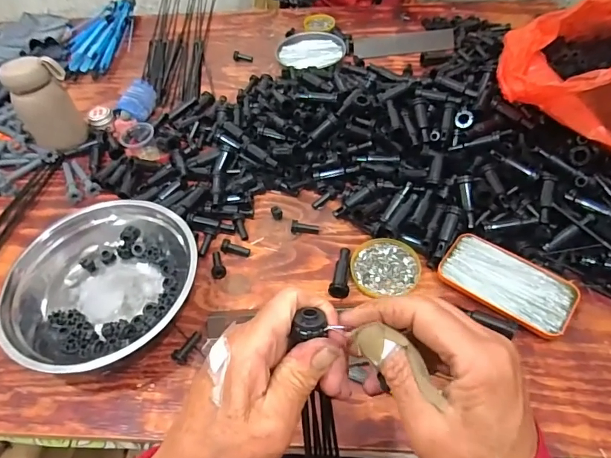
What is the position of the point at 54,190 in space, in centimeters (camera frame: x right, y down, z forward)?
(-39.1, -6.1, 67.7)

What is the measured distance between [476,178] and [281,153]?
26.8 centimetres

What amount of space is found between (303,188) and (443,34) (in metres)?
0.50

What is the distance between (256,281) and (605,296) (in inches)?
16.21

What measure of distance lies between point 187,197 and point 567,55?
1.985 feet

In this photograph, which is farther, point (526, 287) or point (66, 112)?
point (66, 112)

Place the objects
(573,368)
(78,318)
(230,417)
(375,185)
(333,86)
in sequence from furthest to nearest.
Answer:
(333,86), (375,185), (78,318), (573,368), (230,417)

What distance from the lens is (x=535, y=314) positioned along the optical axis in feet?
1.58

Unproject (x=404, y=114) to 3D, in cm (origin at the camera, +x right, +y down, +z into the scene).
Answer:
(14.5, -16.8, 63.4)

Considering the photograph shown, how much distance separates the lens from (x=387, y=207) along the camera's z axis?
0.58 metres

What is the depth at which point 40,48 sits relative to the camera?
0.88m

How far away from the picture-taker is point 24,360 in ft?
1.47

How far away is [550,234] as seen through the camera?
529mm

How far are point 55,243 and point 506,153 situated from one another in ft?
1.92

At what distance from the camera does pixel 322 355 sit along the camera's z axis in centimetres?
24.3

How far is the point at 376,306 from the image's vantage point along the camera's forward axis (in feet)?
0.79

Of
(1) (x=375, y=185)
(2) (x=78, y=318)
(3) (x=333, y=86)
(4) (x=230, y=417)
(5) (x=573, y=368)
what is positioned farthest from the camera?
(3) (x=333, y=86)

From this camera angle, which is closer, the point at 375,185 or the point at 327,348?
the point at 327,348

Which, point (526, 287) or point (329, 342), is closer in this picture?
point (329, 342)

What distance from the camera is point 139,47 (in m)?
0.96

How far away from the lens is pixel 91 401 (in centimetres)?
47.4

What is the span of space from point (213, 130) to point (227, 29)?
374 millimetres

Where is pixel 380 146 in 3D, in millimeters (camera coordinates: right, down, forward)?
(110, -121, 634)
